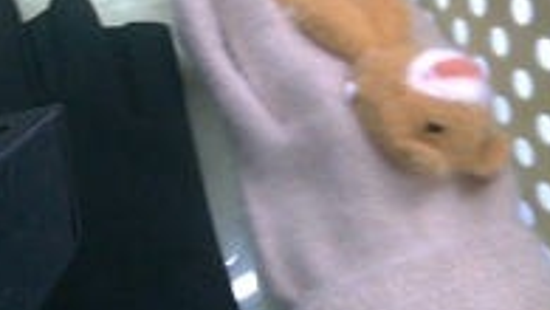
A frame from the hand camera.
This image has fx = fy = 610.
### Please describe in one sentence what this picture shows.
The picture is a slightly blurred close-up of a small orange-brown plush animal resting on a pale pink fabric item, with dark objects on the left and a perforated surface on the right.

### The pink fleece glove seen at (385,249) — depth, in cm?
It's about 16.1 centimeters away.

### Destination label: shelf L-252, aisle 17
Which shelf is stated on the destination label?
The label states shelf L-252.

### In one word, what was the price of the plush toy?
Unknown

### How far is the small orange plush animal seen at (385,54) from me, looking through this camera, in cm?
It's about 16.8 centimeters away.

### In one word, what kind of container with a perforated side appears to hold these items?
Basket

